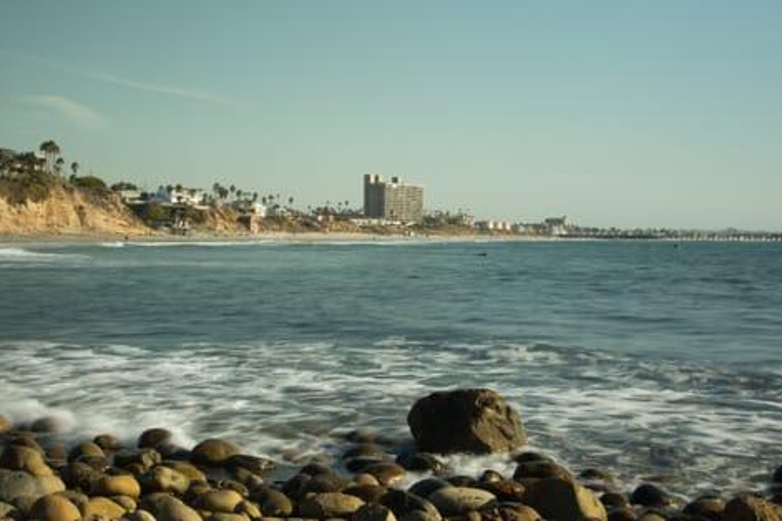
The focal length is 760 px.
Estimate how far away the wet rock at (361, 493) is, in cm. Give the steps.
Edge pixels: (342, 491), (384, 491)
True size ≈ 36.7 cm
Size in pixels = 384 − 342 = 42 px
Depth = focal length × true size ÷ size in pixels = 760 × 36.7 ÷ 42 = 664.1 cm
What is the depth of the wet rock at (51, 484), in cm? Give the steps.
Edge pixels: (38, 484), (65, 484)
True size ≈ 22.2 cm
Size in pixels = 65 − 38 = 27 px
Depth = focal length × true size ÷ size in pixels = 760 × 22.2 ÷ 27 = 624.9 cm
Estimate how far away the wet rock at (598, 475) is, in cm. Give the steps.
Edge pixels: (579, 474), (613, 477)
True size ≈ 34.7 cm
Size in pixels = √((613 − 579)² + (477 − 474)²) = 34 px
Depth = focal length × true size ÷ size in pixels = 760 × 34.7 ÷ 34 = 775.6 cm
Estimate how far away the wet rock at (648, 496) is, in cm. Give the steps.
Edge pixels: (630, 496), (670, 496)
True size ≈ 37.4 cm
Size in pixels = 670 − 630 = 40 px
Depth = focal length × true size ÷ size in pixels = 760 × 37.4 ÷ 40 = 710.6 cm
